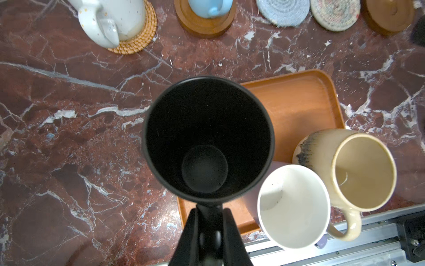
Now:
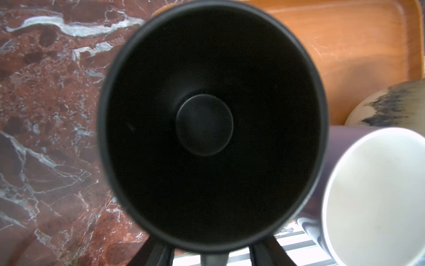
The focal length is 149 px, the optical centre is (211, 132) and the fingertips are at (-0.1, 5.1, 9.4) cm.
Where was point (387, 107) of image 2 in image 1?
[305, 148]
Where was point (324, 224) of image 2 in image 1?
[261, 222]
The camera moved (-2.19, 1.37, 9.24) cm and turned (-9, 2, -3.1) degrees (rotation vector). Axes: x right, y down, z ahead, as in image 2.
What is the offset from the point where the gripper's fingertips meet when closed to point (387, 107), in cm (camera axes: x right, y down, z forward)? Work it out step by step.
Same point in image 1: (305, 148)
Lens distortion: small
With the camera's turn undone = (305, 148) rotated by (9, -2, 3.1) degrees = (297, 129)
Shift in x = 297 − 387 = -90 px
Pixels from centre = 297 − 211 = 86 px
Depth = (focal length × move right − pixels from centre × move ahead) ÷ shift = (149 × (-2.19) − 86 × 9.24) ÷ (-90) = (-326.31 − 794.64) ÷ (-90) = -1120.95 ÷ (-90) = 12.5 cm
Right of the camera = (x − centre x) × depth ÷ focal length = (387 − 211) × 12.5 ÷ 149 = 14.8 cm
Down from the camera = (y − centre y) × depth ÷ focal length = (107 − 132) × 12.5 ÷ 149 = -2.1 cm
Offset = (right, down, depth) − fingertips = (14.8, -2.1, 12.5) − (-0.1, 5.1, 9.4) = (14.9, -7.2, 3.1) cm
If I closed now, would that point be between the fingertips? no
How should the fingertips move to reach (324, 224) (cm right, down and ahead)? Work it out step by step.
Same point in image 1: (261, 222)
Lens distortion: small
With the camera's turn undone = (261, 222) rotated by (9, -2, 3.1) degrees = (248, 194)
Shift in x = 248 − 324 = -76 px
Pixels from centre = 248 − 211 = 37 px
Depth = (focal length × move right − pixels from centre × move ahead) ÷ shift = (149 × (-2.19) − 37 × 9.24) ÷ (-76) = (-326.31 − 341.88) ÷ (-76) = -668.19 ÷ (-76) = 8.8 cm
Right of the camera ≈ 6.7 cm
Down from the camera ≈ 5.1 cm
Offset = (right, down, depth) − fingertips = (6.7, 5.1, 8.8) − (-0.1, 5.1, 9.4) = (6.8, 0.0, -0.6) cm
If I closed now, would that point be between the fingertips? no
